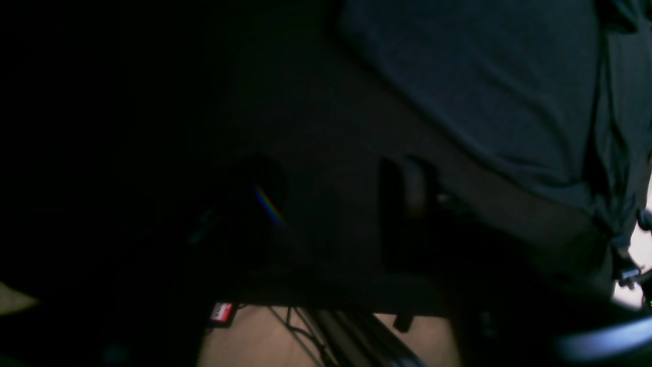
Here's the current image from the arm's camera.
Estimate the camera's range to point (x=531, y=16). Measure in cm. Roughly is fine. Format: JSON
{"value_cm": 23}

